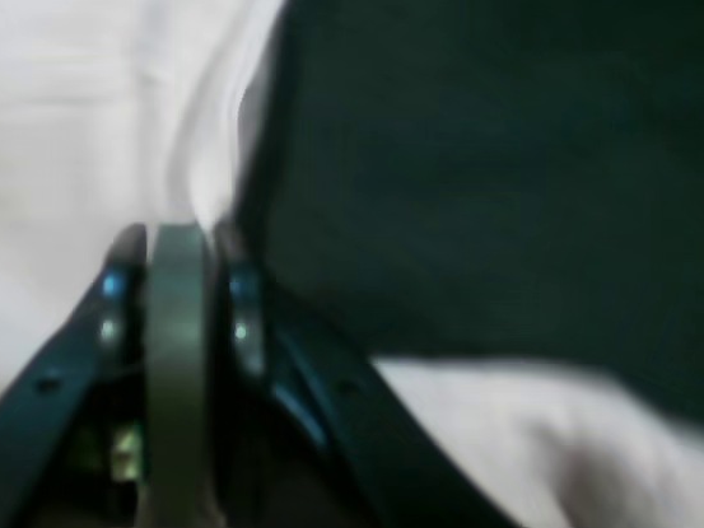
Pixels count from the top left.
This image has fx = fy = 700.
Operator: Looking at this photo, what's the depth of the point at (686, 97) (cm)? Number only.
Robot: 15.1
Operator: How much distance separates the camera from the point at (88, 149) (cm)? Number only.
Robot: 13.2
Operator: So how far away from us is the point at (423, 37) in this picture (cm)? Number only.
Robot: 14.9
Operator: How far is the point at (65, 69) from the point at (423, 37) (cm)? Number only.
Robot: 7.2
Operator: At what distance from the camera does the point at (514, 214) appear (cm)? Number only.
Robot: 14.3
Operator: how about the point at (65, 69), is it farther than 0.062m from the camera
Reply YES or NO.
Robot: YES
